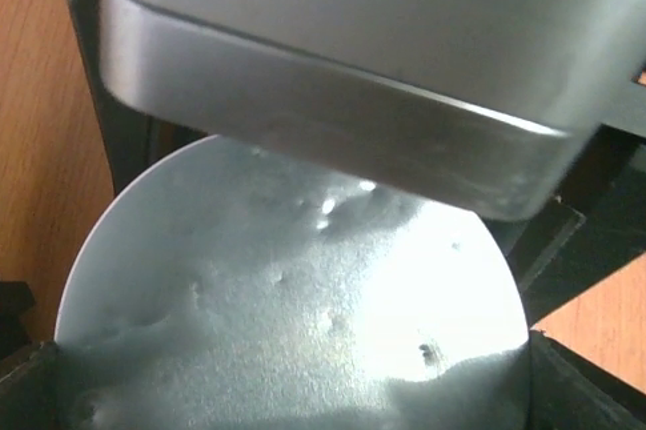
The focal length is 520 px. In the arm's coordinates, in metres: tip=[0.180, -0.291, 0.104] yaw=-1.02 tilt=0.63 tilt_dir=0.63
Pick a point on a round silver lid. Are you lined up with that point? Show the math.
Round silver lid: pixel (285, 330)
Spot straight below the gripper: (289, 375)
Offset right in the picture ≈ 0.000 m
Offset up in the picture ≈ 0.009 m
Picture right, in the arm's axes = (cos(yaw), sin(yaw)) = (cos(-1.02), sin(-1.02)) = (0.523, -0.852)
Picture up, in the arm's axes = (-sin(yaw), cos(yaw)) = (0.852, 0.523)
Move = offset right × picture right + offset up × picture up = 0.000 × (0.523, -0.852) + 0.009 × (0.852, 0.523) = (0.008, 0.005) m
New position = tip + move = (0.180, -0.291) + (0.008, 0.005) = (0.188, -0.286) m
Distance to move = √(0.008² + 0.005²) = 0.009 m
Lined up (within 0.02 m)? 0.009 < 0.02, so yes
